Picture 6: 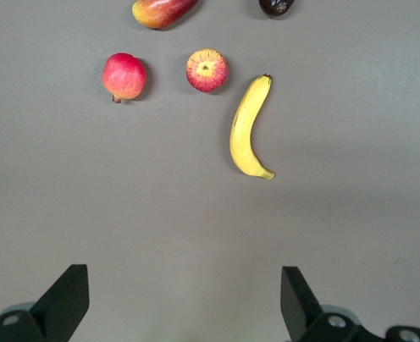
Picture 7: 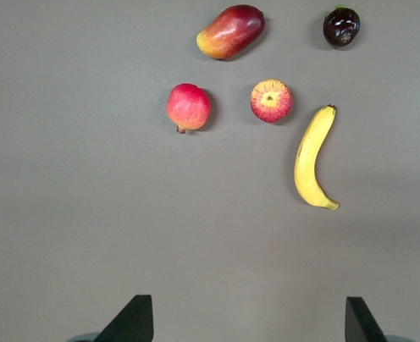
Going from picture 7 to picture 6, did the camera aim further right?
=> yes
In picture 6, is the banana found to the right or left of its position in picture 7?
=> left
